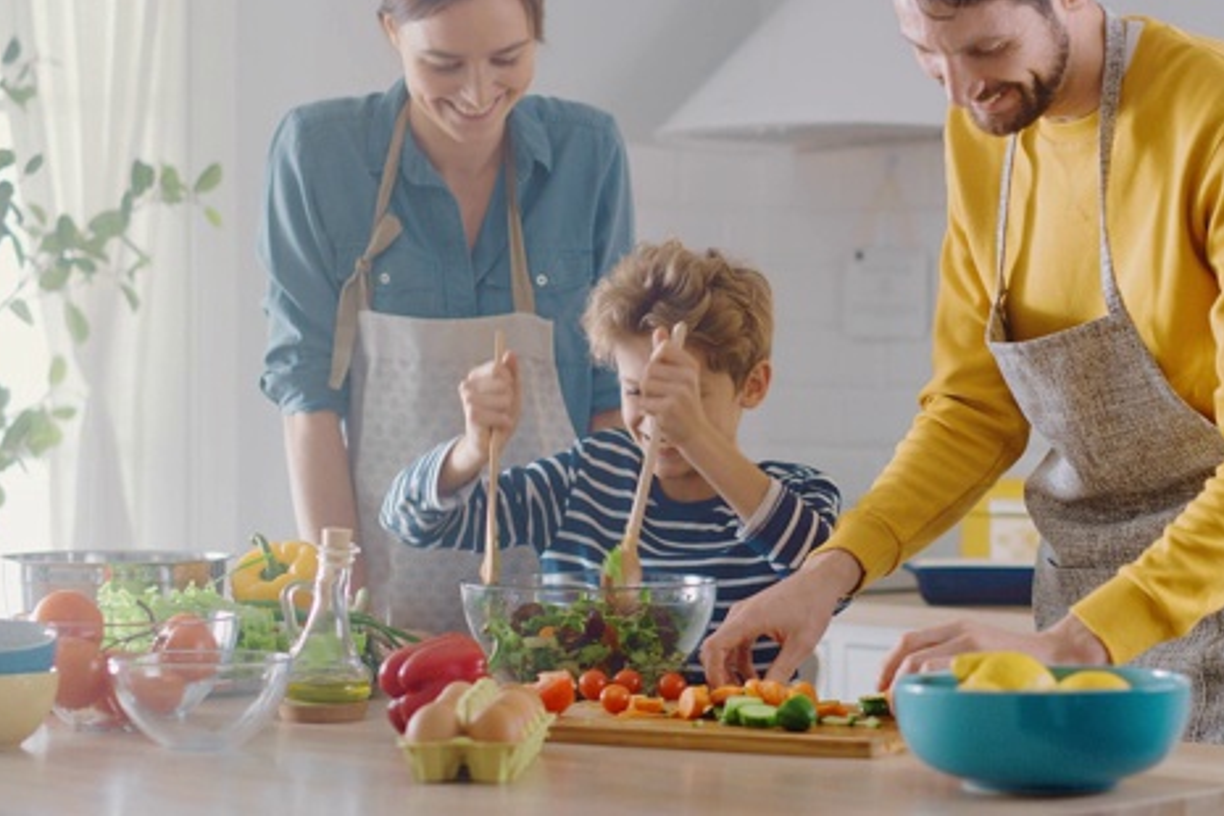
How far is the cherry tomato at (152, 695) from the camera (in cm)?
222.3
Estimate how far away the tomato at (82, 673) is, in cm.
241.6
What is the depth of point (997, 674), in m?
1.944
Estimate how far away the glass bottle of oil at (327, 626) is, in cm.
248.0
